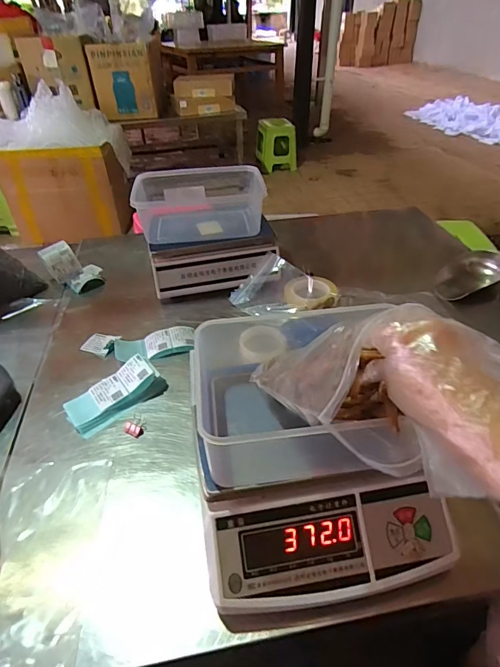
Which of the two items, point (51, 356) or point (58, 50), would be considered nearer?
point (51, 356)

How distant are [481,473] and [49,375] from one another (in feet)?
2.256

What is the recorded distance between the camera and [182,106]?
246.7cm

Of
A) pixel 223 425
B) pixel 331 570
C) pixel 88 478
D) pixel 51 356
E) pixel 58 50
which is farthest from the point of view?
pixel 58 50

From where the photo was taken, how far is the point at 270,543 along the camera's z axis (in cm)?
42.8

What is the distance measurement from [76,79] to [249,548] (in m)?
2.719

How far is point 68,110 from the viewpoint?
79.23 inches

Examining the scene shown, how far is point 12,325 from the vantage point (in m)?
0.884

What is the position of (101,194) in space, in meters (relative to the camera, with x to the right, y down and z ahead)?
(-0.752, -0.704, 2.070)

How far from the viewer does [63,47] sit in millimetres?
2267

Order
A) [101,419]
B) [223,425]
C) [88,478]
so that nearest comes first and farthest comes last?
[223,425] → [88,478] → [101,419]

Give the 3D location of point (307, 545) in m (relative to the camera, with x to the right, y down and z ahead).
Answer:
(0.061, 0.223, 0.432)

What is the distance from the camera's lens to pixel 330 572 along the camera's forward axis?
42.8cm

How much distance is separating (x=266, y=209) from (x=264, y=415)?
2.357 m

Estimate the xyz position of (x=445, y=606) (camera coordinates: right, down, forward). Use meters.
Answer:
(0.381, 0.532, 0.800)

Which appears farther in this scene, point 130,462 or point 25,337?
point 25,337

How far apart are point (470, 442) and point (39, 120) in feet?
7.717

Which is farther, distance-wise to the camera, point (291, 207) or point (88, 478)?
point (291, 207)

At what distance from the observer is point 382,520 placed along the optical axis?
44.1 cm

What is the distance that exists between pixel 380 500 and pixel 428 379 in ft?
0.758

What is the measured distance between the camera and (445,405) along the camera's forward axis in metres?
0.259

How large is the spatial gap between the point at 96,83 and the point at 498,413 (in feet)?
9.101

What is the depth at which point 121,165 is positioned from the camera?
2196 mm
